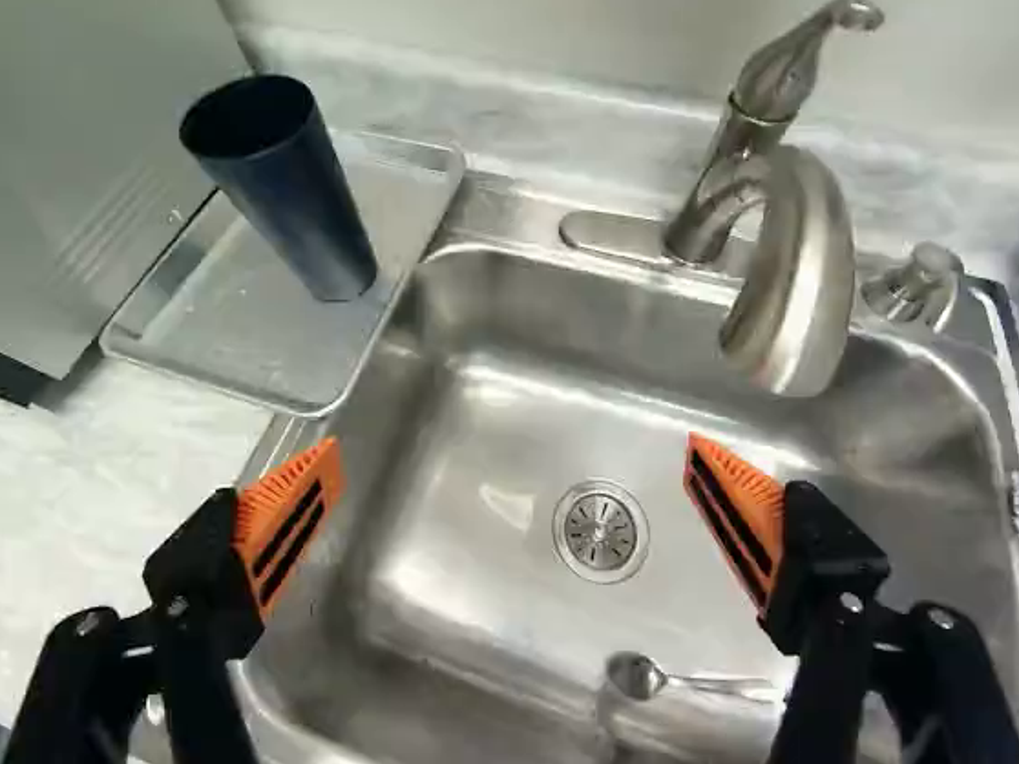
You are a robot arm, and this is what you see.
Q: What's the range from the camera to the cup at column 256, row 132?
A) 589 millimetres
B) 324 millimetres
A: B) 324 millimetres
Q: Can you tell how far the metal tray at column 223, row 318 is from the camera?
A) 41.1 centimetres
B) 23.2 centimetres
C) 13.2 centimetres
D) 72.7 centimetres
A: A) 41.1 centimetres
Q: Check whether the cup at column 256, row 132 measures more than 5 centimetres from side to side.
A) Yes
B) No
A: A) Yes
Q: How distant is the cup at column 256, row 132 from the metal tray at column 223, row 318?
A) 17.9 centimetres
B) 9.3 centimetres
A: A) 17.9 centimetres
